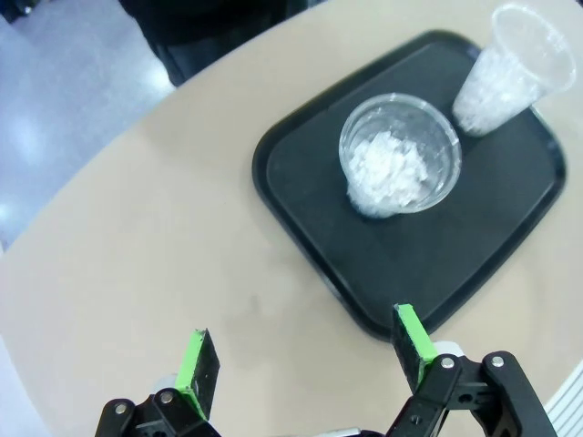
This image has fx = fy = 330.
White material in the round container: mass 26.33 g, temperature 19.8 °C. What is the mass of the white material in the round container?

26.33 g

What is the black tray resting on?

Table

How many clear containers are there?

Two containers

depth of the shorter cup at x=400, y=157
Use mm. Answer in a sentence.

It's roughly 275 mm from the lens.

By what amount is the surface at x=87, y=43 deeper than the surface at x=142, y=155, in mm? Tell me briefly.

Just about 1073 mm.

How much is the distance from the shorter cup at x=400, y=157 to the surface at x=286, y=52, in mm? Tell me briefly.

Best guess: 207 mm.

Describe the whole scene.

A black tray with rounded corners sits on a beige table, holding a clear bowl-like container and a clear plastic cup, both with white flaky material inside. Two black gripper fingers with bright green strips reach in from the bottom edge. A grey floor and something dark show beyond the table's curved edge.

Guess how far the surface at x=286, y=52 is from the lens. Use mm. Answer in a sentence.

I'd say 362 mm.

